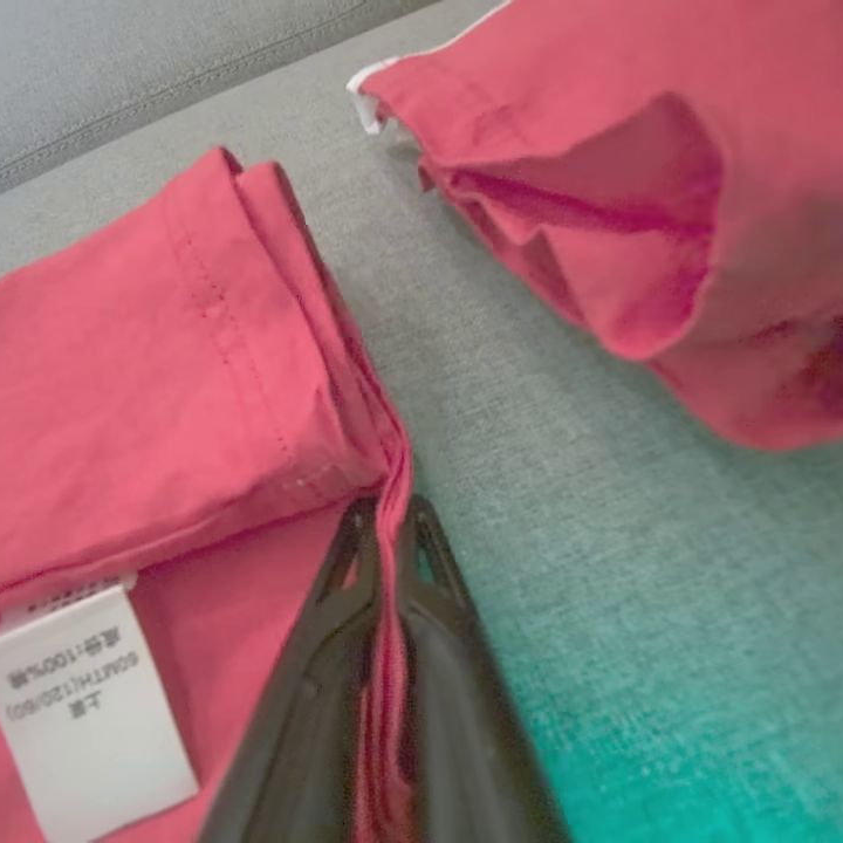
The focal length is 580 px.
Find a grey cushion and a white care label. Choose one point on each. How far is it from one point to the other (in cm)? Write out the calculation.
Grey cushion: at (19, 80), depth ~ 39.5 cm
White care label: at (66, 669), depth ~ 9.3 cm
Gap in the image plane ~ 36.8 cm
Depth gap = 39.5 - 9.3 = 30.2 cm
Distance = sqrt(gap in the image plane**2 + depth gap**2) = sqrt(36.8**2 + 30.2**2) = 47.6 cm
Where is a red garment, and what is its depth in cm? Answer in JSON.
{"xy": [773, 179], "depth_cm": 6.0}
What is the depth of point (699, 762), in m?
0.08
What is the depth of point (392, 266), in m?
0.14
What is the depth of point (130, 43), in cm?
38.4
